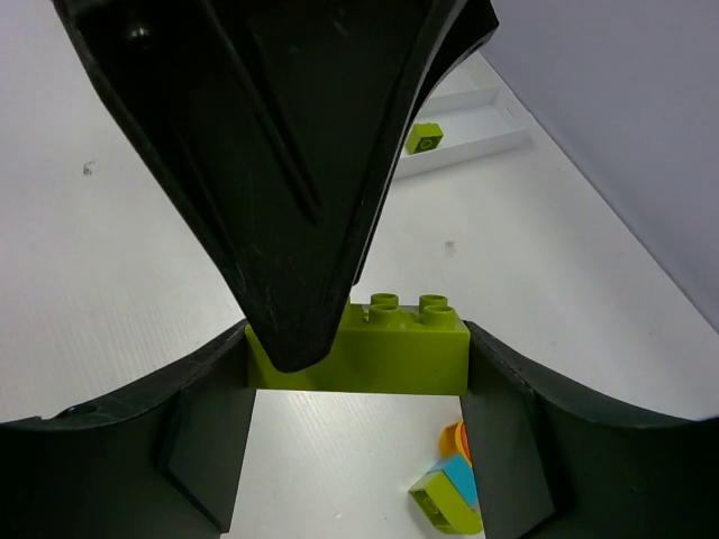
What's the depth of the point at (x=484, y=66) in this frame?
Options: 31.2cm | 65.1cm | 15.0cm
=> 65.1cm
Roughly how far is the point at (x=38, y=215) from the point at (x=413, y=430) in the actual scene?
Options: 51.7cm | 25.0cm | 36.0cm | 17.4cm
=> 36.0cm
The point at (x=651, y=231) or the point at (x=413, y=430): which one is nearer the camera?
Options: the point at (x=651, y=231) | the point at (x=413, y=430)
=> the point at (x=413, y=430)
Which of the point at (x=329, y=92) and the point at (x=600, y=219) is at the greater distance from the camera?
Options: the point at (x=329, y=92) | the point at (x=600, y=219)
=> the point at (x=600, y=219)
Any idea how far the point at (x=292, y=172) is from the point at (x=651, y=231)?
Options: 120.5cm | 233.1cm | 62.2cm
=> 62.2cm
